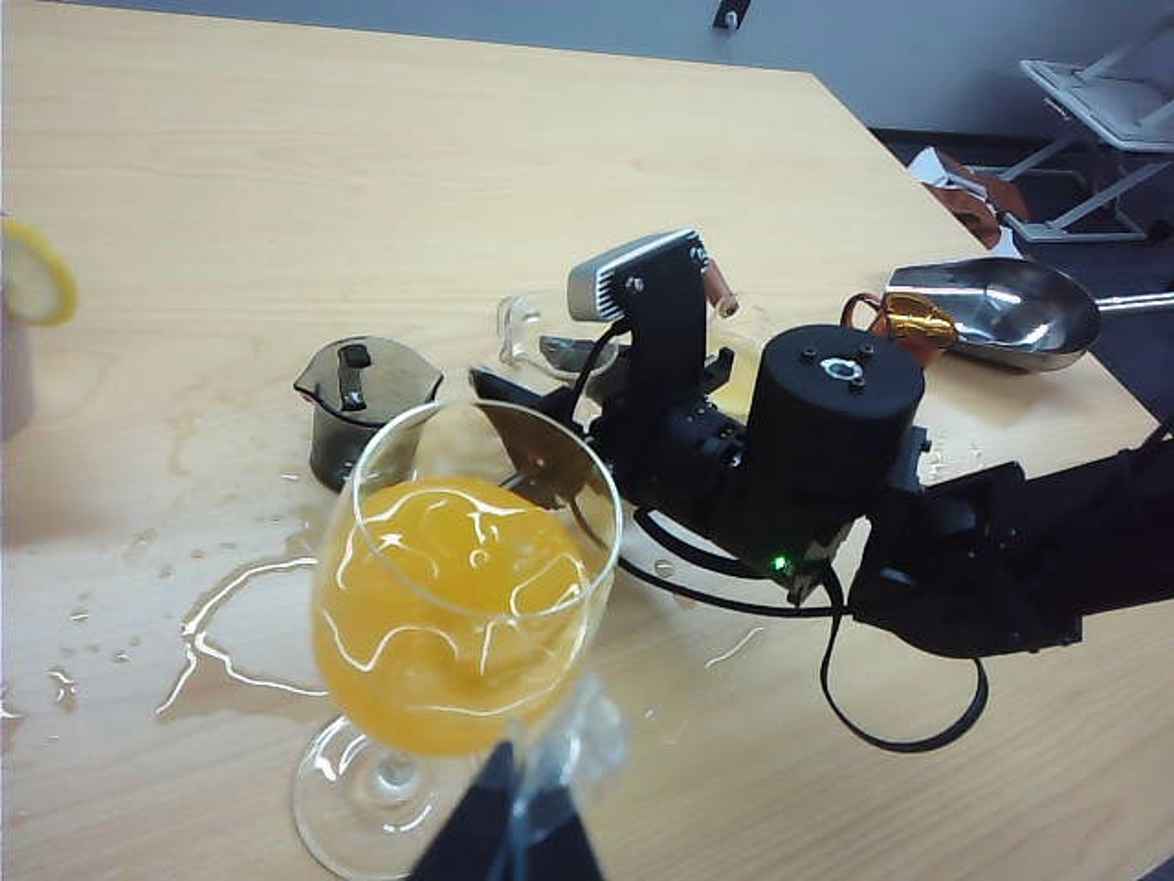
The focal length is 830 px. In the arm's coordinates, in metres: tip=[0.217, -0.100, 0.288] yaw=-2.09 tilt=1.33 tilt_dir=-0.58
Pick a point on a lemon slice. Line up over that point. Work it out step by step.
Lemon slice: pixel (39, 289)
Going straight down, the gripper lands: below the image
Error right in the image ~ -0.186 m
Error up in the image ~ 0.230 m
Image right, in the arm's axes = (cos(yaw), sin(yaw)) = (cos(-2.09), sin(-2.09)) = (-0.496, -0.868)
Image up, in the arm's axes = (-sin(yaw), cos(yaw)) = (0.868, -0.496)
Move = error right * image right + error up * image up = -0.186 * (-0.496, -0.868) + 0.230 * (0.868, -0.496) = (0.292, 0.047) m
Goal = tip + move = (0.217, -0.100) + (0.292, 0.047) = (0.509, -0.053) m
Length of the move = sqrt(0.292**2 + 0.047**2) = 0.296 m
Lined up before moving (within 0.02 m)? 0.296 >= 0.02, so no
